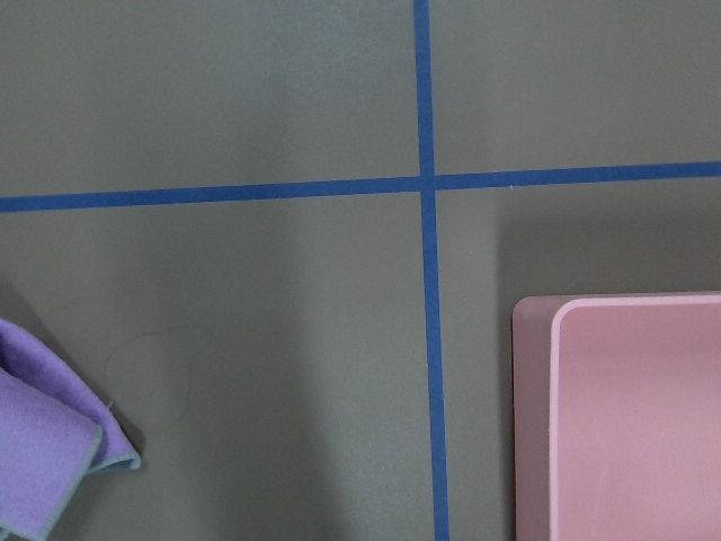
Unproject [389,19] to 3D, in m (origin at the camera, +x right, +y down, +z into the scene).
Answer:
(0.018, -0.168, 0.351)

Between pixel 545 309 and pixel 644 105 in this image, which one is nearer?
pixel 545 309

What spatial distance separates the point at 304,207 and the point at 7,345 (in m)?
0.214

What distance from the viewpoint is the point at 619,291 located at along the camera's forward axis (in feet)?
1.170

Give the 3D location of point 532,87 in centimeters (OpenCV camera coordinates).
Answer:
(11.5, -12.3, 35.2)

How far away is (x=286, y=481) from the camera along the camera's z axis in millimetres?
364

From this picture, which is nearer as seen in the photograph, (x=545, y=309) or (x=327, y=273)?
(x=545, y=309)

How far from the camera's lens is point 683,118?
1.154ft

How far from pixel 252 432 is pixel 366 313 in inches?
4.51

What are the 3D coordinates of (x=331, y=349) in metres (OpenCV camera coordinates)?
(-0.021, 0.056, 0.360)

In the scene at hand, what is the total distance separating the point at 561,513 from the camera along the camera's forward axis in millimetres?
361

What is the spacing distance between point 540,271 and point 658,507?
185 millimetres

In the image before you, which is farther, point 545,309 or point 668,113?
point 668,113

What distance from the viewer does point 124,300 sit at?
36.0 cm

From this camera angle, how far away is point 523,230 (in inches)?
14.00

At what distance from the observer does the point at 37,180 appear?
0.357 meters

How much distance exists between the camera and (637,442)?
1.176ft

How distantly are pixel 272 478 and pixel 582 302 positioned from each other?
0.791 ft

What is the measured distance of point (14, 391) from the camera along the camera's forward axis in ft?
1.038

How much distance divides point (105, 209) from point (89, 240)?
24 millimetres

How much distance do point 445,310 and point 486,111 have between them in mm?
138
